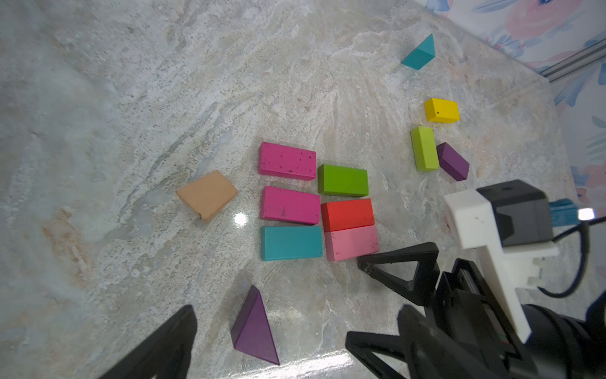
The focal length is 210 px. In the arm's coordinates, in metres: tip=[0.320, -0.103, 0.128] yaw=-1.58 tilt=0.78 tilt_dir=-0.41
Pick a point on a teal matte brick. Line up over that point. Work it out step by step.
Teal matte brick: at (287, 242)
Going straight down, the gripper lands at: (253, 278)
Offset right in the picture ≈ 0.028 m
Offset up in the picture ≈ 0.031 m
Picture right, in the arm's axes = (cos(yaw), sin(yaw)) = (cos(-1.58), sin(-1.58)) = (-0.009, -1.000)
Picture up, in the arm's axes = (-sin(yaw), cos(yaw)) = (1.000, -0.009)
Move = offset right × picture right + offset up × picture up = 0.028 × (-0.009, -1.000) + 0.031 × (1.000, -0.009) = (0.031, -0.028) m
New position = tip + move = (0.320, -0.103) + (0.031, -0.028) = (0.351, -0.131) m
Distance to move = √(0.031² + (-0.028)²) = 0.042 m
Lined up already (within 0.02 m)? 0.042 ≥ 0.02, so no
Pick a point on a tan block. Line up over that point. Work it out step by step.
Tan block: at (209, 192)
Going straight down, the gripper lands at: (253, 278)
Offset right in the picture ≈ -0.045 m
Offset up in the picture ≈ 0.069 m
Picture right, in the arm's axes = (cos(yaw), sin(yaw)) = (cos(-1.58), sin(-1.58)) = (-0.009, -1.000)
Picture up, in the arm's axes = (-sin(yaw), cos(yaw)) = (1.000, -0.009)
Move = offset right × picture right + offset up × picture up = -0.045 × (-0.009, -1.000) + 0.069 × (1.000, -0.009) = (0.069, 0.044) m
New position = tip + move = (0.320, -0.103) + (0.069, 0.044) = (0.389, -0.059) m
Distance to move = √(0.069² + 0.044²) = 0.082 m
Lined up already (within 0.02 m)? 0.082 ≥ 0.02, so no
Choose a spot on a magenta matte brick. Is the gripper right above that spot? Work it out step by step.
Magenta matte brick: at (282, 161)
Going straight down, the gripper lands at: (253, 278)
Offset right in the picture ≈ 0.021 m
Offset up in the picture ≈ 0.107 m
Picture right, in the arm's axes = (cos(yaw), sin(yaw)) = (cos(-1.58), sin(-1.58)) = (-0.009, -1.000)
Picture up, in the arm's axes = (-sin(yaw), cos(yaw)) = (1.000, -0.009)
Move = offset right × picture right + offset up × picture up = 0.021 × (-0.009, -1.000) + 0.107 × (1.000, -0.009) = (0.107, -0.022) m
New position = tip + move = (0.320, -0.103) + (0.107, -0.022) = (0.427, -0.125) m
Distance to move = √(0.107² + (-0.022)²) = 0.109 m
Lined up (within 0.02 m)? 0.109 ≥ 0.02, so no
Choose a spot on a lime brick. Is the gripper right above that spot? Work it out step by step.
Lime brick: at (339, 180)
Going straight down, the gripper lands at: (253, 278)
Offset right in the picture ≈ 0.089 m
Offset up in the picture ≈ 0.095 m
Picture right, in the arm's axes = (cos(yaw), sin(yaw)) = (cos(-1.58), sin(-1.58)) = (-0.009, -1.000)
Picture up, in the arm's axes = (-sin(yaw), cos(yaw)) = (1.000, -0.009)
Move = offset right × picture right + offset up × picture up = 0.089 × (-0.009, -1.000) + 0.095 × (1.000, -0.009) = (0.094, -0.090) m
New position = tip + move = (0.320, -0.103) + (0.094, -0.090) = (0.414, -0.193) m
Distance to move = √(0.094² + (-0.090)²) = 0.130 m
Lined up (within 0.02 m)? 0.130 ≥ 0.02, so no
